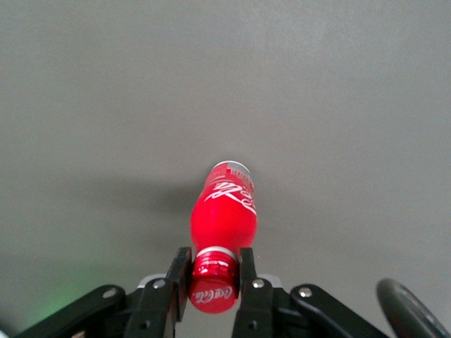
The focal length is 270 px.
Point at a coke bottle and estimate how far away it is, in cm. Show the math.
Location: (224, 215)
Edges: (191, 236), (253, 237)
Apparent span = √((253 - 191)² + (237 - 236)²) = 62 px
Physical span ≈ 4.0 cm
Distance = focal length · physical span / apparent span = 270 · 4.0 / 62 = 17.4 cm
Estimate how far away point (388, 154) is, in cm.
32.8
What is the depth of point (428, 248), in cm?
36.1
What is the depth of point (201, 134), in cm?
32.1
